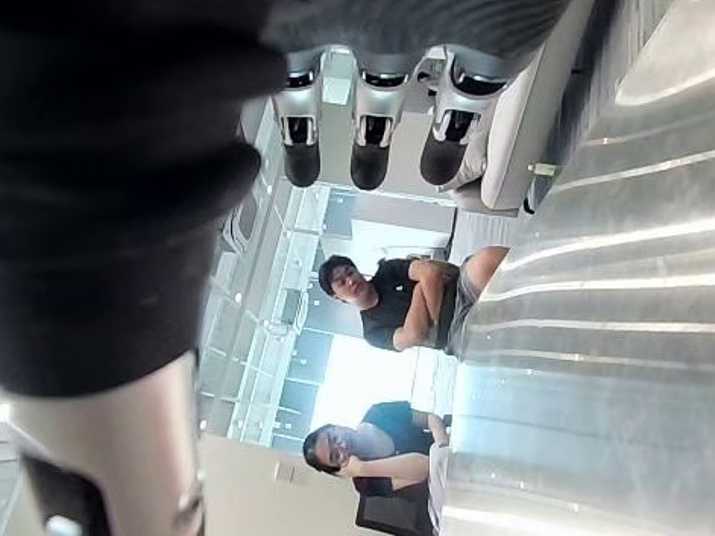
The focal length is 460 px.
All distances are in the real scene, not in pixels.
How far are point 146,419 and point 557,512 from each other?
21.9 cm

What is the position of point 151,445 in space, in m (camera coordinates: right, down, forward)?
(-0.033, 0.028, 0.070)

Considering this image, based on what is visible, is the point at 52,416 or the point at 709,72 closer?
the point at 52,416

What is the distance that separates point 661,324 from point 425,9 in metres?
0.15

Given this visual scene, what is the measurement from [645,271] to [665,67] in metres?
0.09

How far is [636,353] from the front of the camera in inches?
7.59

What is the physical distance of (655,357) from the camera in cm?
18.2

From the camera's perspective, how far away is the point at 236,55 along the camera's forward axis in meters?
0.05

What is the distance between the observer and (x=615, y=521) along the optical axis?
18.5 centimetres

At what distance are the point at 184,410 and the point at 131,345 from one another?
0.061ft

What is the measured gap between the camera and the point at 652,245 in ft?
0.64

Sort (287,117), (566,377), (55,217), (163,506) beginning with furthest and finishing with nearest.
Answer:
(566,377), (287,117), (163,506), (55,217)

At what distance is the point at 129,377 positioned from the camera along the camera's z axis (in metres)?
0.06

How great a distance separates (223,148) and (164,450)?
50 millimetres

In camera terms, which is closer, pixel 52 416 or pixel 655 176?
pixel 52 416

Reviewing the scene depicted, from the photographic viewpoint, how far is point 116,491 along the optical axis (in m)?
0.07

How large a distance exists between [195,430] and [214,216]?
0.138 feet

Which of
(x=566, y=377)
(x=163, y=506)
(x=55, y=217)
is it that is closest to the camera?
(x=55, y=217)

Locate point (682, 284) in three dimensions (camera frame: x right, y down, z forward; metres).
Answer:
(0.111, 0.006, 0.174)

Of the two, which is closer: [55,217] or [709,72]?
[55,217]

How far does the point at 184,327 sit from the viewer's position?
0.07 metres

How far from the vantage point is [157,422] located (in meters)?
0.07

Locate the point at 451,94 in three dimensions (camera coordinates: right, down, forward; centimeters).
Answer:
(2.6, -4.9, 13.4)
